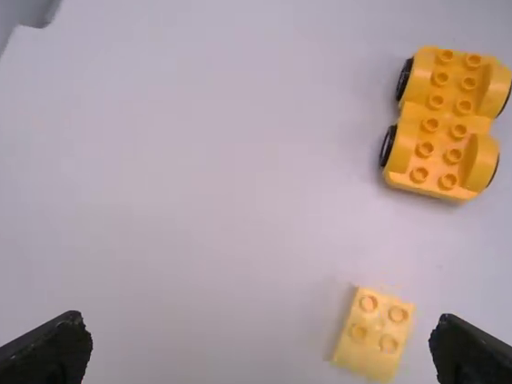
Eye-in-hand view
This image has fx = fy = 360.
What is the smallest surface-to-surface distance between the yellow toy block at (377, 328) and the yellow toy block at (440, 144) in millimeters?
About 61 millimetres.

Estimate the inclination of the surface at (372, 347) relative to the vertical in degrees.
About 81 degrees.

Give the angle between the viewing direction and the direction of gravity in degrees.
About 17 degrees.

